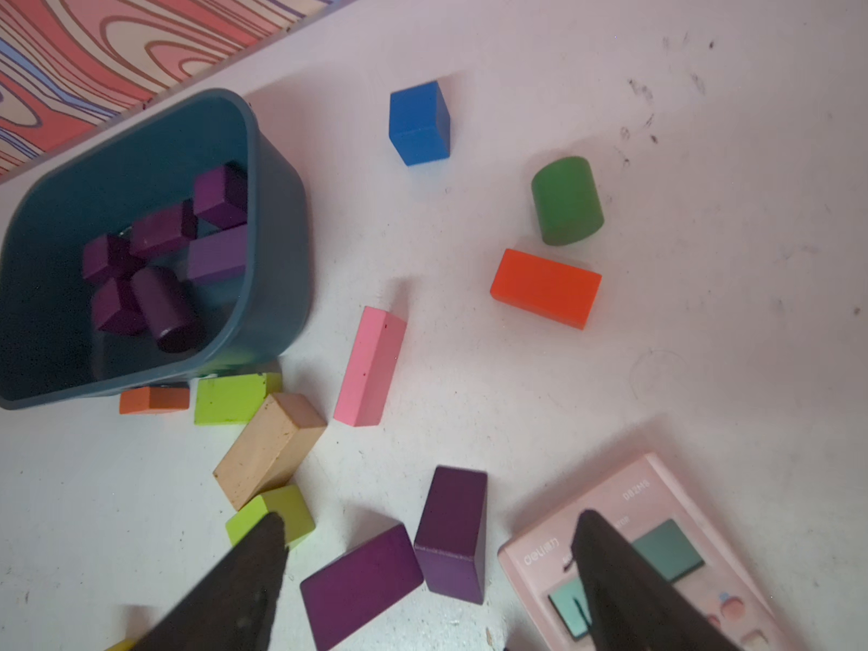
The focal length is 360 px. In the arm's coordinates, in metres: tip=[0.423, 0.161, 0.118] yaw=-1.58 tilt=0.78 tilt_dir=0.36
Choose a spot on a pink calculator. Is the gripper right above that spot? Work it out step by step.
Pink calculator: at (653, 490)
Spot straight below the gripper: (498, 479)
Error right in the image: about 0.068 m
Error up in the image: about 0.002 m
Image right, in the arm's axes = (cos(yaw), sin(yaw)) = (cos(-1.58), sin(-1.58)) = (-0.009, -1.000)
Image up, in the arm's axes = (-sin(yaw), cos(yaw)) = (1.000, -0.009)
Move = error right * image right + error up * image up = 0.068 * (-0.009, -1.000) + 0.002 * (1.000, -0.009) = (0.001, -0.068) m
Goal = tip + move = (0.423, 0.161) + (0.001, -0.068) = (0.424, 0.093) m
Distance to move = sqrt(0.001^2 + (-0.068)^2) = 0.068 m
Lined up (within 0.02 m)? 0.068 >= 0.02, so no
